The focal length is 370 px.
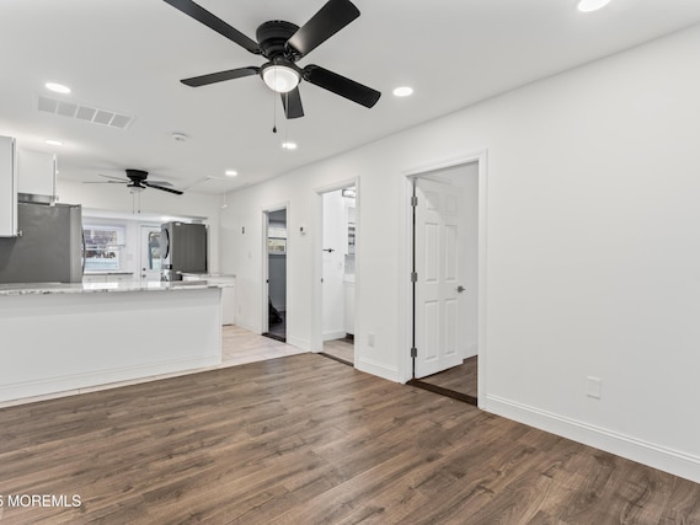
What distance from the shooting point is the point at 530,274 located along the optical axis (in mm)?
2791

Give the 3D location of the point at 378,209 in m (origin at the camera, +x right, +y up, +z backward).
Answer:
(0.31, 0.57, -3.99)

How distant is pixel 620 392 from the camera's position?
2.34 m

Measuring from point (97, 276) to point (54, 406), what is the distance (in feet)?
13.5

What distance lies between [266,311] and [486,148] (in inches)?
171

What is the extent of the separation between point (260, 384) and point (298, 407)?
75 centimetres

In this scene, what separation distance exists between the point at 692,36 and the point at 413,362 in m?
3.15

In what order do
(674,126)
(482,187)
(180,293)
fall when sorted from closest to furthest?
(674,126) → (482,187) → (180,293)

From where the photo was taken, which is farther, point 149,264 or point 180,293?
point 149,264

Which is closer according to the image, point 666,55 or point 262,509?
point 262,509

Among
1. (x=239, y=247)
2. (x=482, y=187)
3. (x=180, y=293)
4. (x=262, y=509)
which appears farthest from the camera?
(x=239, y=247)

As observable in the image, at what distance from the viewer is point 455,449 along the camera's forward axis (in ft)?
7.93

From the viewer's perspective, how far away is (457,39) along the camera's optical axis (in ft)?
7.34

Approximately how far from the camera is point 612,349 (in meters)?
2.39

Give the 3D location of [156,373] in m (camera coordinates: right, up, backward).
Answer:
(-2.07, -1.19, -3.97)

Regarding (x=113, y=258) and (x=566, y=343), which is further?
(x=113, y=258)

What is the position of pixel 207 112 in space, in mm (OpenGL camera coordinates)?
(-1293, 1363, -3356)

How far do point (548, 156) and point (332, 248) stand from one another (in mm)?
3429

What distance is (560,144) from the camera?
2.63 m

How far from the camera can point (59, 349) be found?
3.49 meters

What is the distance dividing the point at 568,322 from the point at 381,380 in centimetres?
190

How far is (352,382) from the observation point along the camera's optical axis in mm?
3737

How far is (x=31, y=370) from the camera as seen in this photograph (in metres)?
3.35
